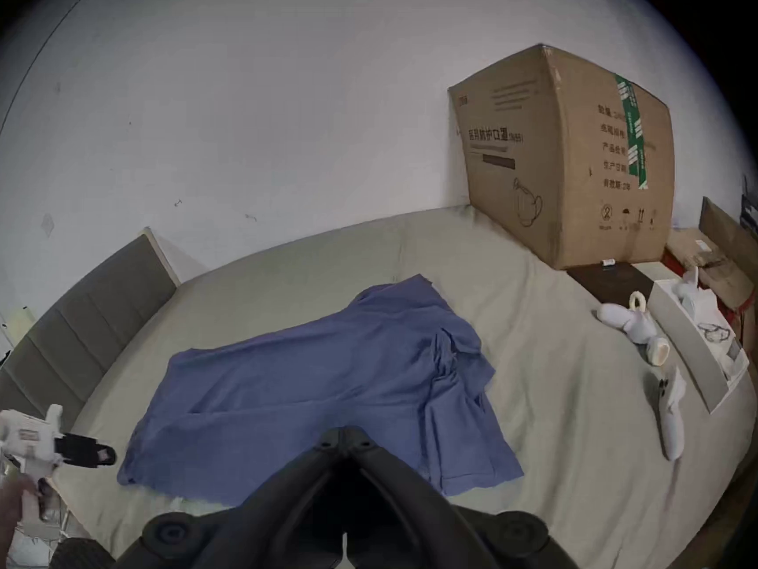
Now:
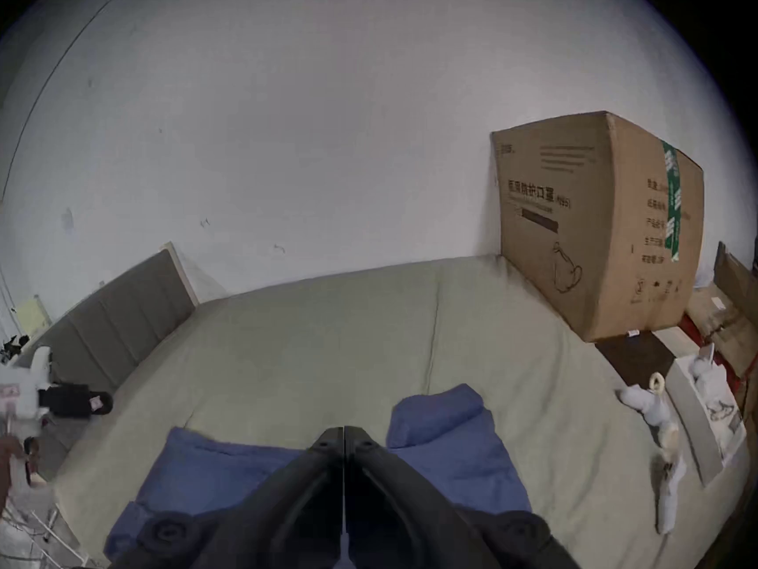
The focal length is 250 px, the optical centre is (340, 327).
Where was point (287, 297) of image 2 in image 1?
[261, 262]
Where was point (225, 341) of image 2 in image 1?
[203, 308]
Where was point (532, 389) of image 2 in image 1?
[498, 309]
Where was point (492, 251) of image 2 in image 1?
[461, 202]
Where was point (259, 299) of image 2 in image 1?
[236, 269]
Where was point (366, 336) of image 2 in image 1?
[332, 281]
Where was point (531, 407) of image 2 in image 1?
[497, 325]
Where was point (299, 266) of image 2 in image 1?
[271, 233]
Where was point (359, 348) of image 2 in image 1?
[325, 291]
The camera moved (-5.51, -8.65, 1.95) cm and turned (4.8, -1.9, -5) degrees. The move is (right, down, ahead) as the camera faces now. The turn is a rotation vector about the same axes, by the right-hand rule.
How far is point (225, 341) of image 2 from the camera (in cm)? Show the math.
Same point in image 1: (203, 308)
Lens distortion: too large to triangulate
Depth by eye: about 77.4 cm
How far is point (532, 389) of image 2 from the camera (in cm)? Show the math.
Same point in image 1: (498, 309)
Lens distortion: too large to triangulate
Depth by eye: about 35.5 cm
